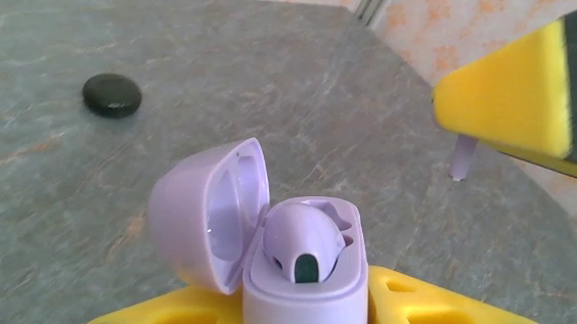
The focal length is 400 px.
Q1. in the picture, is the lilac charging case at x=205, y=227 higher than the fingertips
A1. Yes.

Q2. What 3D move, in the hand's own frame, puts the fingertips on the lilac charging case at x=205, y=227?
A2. Should be 1.5 cm left, 3.5 cm up and 2.3 cm back.

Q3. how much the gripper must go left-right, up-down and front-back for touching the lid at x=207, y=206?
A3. I'd say 1.6 cm left, 3.7 cm up and 2.0 cm back.

